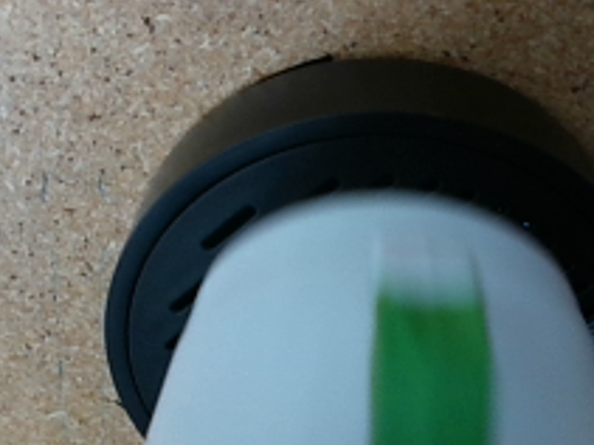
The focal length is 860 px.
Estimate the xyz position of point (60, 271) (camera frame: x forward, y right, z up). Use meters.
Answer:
(0.218, -0.059, -0.012)

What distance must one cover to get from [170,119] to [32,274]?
5.8 cm

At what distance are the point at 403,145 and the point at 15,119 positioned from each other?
9.0 centimetres

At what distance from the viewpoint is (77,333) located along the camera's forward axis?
0.748 ft

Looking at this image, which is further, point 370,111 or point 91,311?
point 91,311

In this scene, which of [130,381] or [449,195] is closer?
[449,195]

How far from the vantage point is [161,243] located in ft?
0.57

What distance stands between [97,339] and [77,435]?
0.118 feet

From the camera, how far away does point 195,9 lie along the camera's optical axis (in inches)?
7.09

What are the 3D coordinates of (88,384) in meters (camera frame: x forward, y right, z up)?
(0.237, -0.056, -0.044)

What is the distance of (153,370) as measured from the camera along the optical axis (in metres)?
0.19

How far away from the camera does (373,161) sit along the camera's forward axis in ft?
0.53

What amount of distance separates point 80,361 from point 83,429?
25 millimetres

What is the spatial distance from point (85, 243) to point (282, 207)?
2.59 inches

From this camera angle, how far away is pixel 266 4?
17.9 cm

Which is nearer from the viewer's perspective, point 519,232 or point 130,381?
point 519,232

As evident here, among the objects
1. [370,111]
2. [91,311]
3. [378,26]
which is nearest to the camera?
[370,111]

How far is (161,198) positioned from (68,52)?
0.04m

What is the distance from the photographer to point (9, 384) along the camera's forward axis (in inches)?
9.39

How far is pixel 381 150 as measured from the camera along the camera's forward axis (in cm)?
16.1

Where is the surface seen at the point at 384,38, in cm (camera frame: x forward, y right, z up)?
(18.1, 1.8, 3.9)

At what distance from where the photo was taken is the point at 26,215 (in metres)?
0.21

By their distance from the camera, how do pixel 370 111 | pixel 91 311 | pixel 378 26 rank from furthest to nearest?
pixel 91 311
pixel 378 26
pixel 370 111
